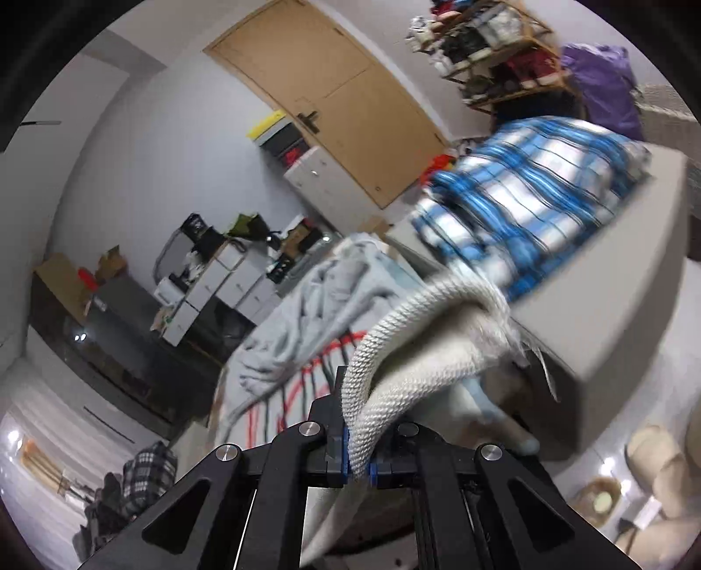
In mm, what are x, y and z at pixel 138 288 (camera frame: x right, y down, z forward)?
(-1829, -114, 1690)

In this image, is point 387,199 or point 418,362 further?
point 387,199

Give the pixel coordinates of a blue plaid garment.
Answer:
(526, 189)

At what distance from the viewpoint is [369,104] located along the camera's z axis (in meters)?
1.568

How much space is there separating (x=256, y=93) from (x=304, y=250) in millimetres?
1252

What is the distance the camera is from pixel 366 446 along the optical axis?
2.87 inches

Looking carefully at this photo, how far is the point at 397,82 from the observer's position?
4.927 feet

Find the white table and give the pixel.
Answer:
[635,272]

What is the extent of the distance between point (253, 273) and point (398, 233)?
132.7 cm

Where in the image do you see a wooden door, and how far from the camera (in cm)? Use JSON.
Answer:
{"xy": [351, 101], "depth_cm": 153.5}

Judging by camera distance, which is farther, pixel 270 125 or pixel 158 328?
pixel 158 328

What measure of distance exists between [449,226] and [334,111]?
181.9cm

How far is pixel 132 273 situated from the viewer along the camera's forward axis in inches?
66.72

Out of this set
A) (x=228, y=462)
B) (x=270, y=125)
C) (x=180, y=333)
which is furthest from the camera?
(x=180, y=333)

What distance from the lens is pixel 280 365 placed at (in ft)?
1.581

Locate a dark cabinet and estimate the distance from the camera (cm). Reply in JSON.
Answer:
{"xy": [131, 351], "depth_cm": 152.1}

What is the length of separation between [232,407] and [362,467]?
58.0 centimetres

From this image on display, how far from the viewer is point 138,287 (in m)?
1.701

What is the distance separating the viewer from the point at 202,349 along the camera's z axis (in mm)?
1779

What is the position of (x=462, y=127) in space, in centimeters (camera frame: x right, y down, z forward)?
(73.9, -124.4, 153.6)

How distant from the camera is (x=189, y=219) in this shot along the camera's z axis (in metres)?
1.341
